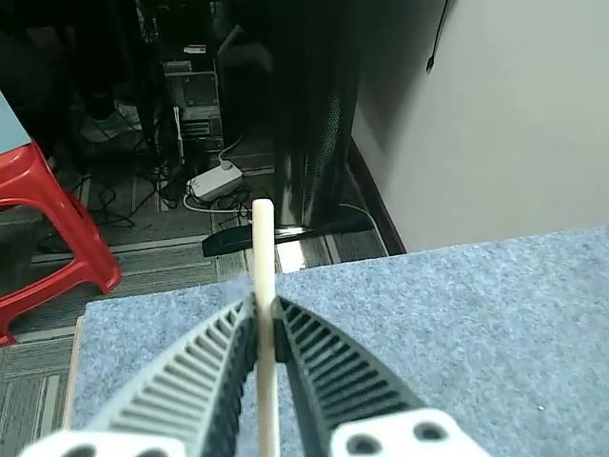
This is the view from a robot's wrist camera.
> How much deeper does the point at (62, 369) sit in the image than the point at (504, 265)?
Around 63 centimeters, I think.
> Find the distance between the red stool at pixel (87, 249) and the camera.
I'd estimate 94 centimeters.
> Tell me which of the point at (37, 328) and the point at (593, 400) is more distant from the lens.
It's the point at (37, 328).
